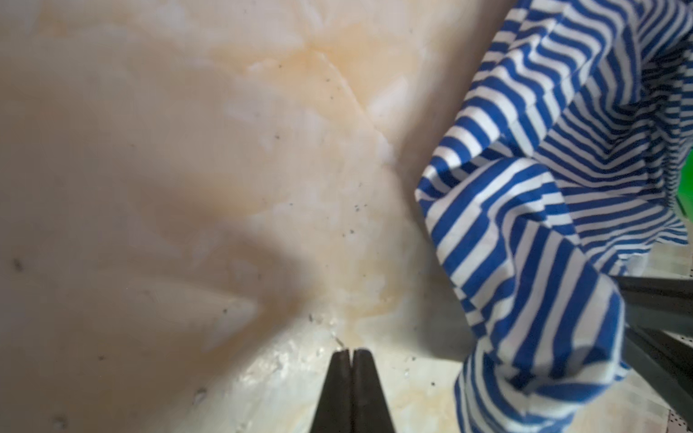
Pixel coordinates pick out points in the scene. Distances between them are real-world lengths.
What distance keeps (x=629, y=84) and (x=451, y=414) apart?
0.706ft

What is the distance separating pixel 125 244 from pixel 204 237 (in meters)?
0.02

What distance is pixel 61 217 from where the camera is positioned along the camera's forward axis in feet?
0.23

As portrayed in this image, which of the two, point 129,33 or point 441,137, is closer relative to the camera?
point 129,33

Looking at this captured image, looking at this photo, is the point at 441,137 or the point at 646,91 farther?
the point at 646,91

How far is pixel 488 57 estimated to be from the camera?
0.429 ft

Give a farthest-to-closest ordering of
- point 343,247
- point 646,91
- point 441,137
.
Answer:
point 646,91
point 441,137
point 343,247

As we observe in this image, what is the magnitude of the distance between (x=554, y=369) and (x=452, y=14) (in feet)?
0.44

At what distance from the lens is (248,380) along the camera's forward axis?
10.3 centimetres

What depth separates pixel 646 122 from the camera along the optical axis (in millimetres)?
201

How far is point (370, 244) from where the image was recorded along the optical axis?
124 mm

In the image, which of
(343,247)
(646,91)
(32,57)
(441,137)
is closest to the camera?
(32,57)

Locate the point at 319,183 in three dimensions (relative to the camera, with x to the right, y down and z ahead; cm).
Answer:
(-0.9, -1.1, 10.8)

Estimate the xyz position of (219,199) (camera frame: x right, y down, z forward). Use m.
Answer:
(-0.037, -0.005, 0.090)

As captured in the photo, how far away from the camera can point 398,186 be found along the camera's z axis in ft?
0.42

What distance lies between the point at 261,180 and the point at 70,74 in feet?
0.16

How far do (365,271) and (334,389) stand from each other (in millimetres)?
52

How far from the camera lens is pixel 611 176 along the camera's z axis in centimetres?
20.9

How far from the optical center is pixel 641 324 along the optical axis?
12.6 centimetres

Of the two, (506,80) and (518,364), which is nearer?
(518,364)

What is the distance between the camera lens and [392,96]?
0.395 feet

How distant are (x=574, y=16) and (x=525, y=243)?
0.325 ft

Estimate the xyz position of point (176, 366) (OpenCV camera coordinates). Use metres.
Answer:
(-0.048, 0.040, 0.090)
